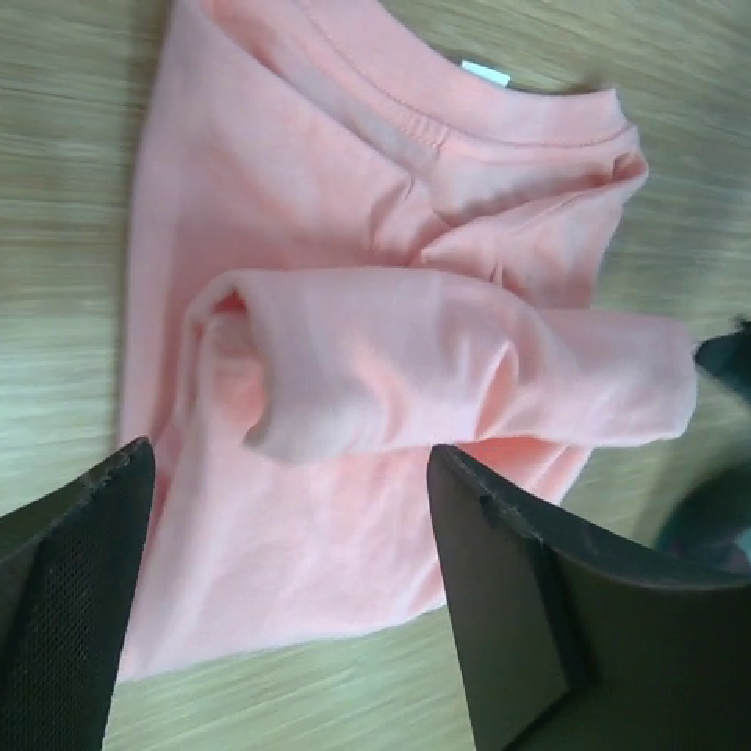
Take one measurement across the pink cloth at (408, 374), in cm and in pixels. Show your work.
Physical size ≈ 22.9 cm
Edges: (408, 33), (408, 618)
Size in the image = 618 − 33 = 585 px
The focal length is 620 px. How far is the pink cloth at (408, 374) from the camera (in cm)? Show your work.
Depth = focal length × physical size ÷ size in the image = 620 × 22.9 ÷ 585 = 24.3 cm
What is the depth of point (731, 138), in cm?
32.1
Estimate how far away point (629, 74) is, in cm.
26.3
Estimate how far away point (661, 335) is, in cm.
25.7
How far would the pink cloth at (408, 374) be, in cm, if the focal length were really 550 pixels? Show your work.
Depth = focal length × physical size ÷ size in the image = 550 × 22.9 ÷ 585 = 21.5 cm
